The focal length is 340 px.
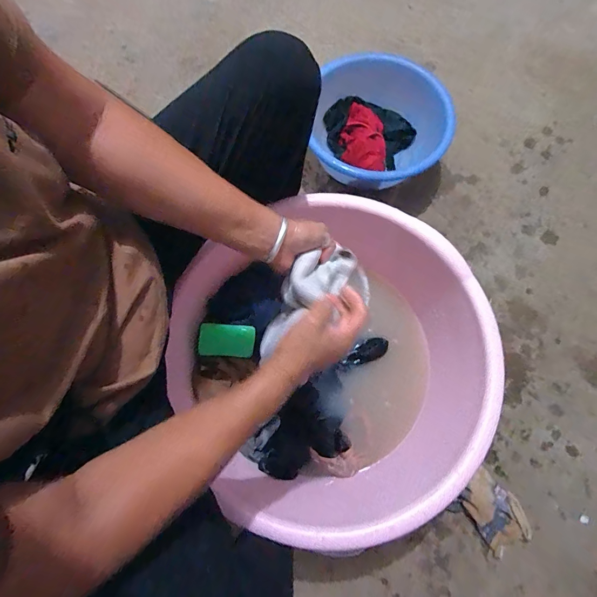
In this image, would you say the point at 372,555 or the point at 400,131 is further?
the point at 400,131

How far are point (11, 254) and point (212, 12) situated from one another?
1153mm

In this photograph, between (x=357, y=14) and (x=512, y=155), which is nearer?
(x=512, y=155)

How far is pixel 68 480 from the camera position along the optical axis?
279 mm

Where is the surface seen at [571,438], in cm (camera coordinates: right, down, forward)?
(57.3, 29.2, 71.2)

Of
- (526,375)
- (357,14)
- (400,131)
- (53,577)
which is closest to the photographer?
(53,577)

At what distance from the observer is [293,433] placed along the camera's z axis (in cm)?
64.4

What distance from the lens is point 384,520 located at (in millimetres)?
497

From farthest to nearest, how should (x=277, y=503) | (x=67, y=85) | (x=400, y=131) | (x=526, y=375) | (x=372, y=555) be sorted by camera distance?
(x=400, y=131), (x=526, y=375), (x=372, y=555), (x=277, y=503), (x=67, y=85)

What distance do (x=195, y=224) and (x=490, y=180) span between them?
82.8 cm

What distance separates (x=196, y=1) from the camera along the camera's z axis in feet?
3.392

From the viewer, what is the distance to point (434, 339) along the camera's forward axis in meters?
0.716

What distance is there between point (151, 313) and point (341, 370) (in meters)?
0.442

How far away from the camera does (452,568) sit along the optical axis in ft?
2.107

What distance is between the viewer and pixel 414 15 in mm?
1062

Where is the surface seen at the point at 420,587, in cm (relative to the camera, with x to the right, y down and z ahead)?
(22.9, 54.3, 63.9)

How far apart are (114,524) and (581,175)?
120.5 cm

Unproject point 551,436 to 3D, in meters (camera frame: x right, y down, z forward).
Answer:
(0.532, 0.291, 0.715)

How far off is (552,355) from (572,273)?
8.60 inches

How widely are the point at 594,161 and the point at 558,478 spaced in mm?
810

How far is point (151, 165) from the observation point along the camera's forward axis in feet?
1.122

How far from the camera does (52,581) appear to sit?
219 millimetres
